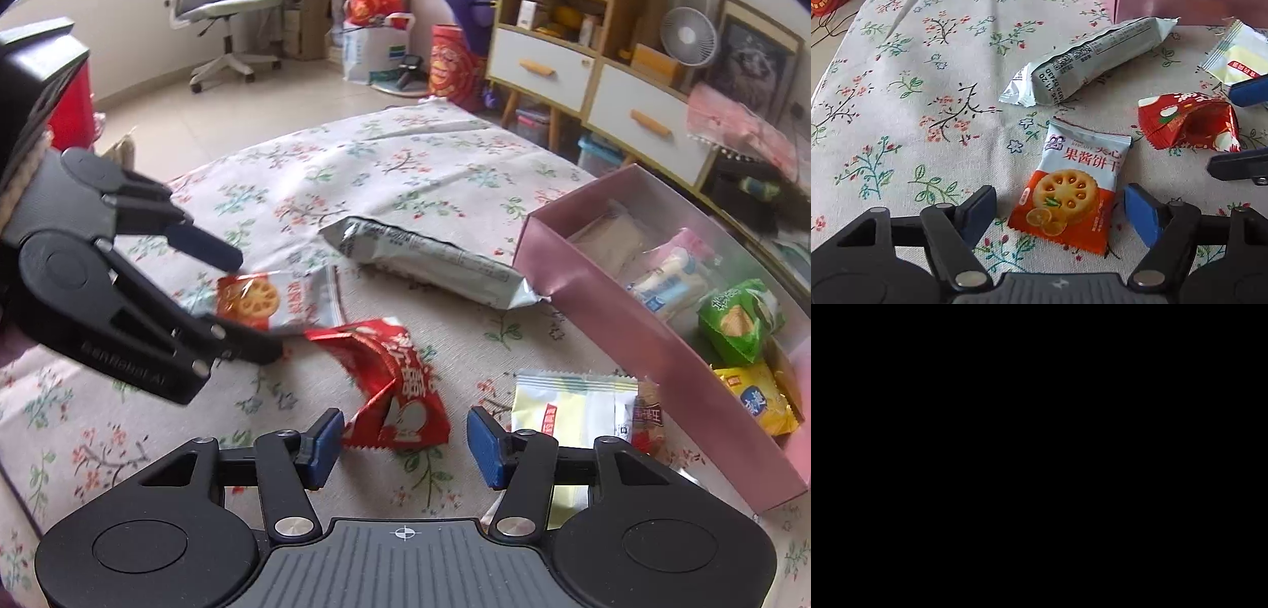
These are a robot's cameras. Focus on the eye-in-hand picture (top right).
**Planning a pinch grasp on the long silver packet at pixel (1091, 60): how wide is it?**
Probably around 2.6 cm.

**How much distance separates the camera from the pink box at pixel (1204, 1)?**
About 23.5 cm.

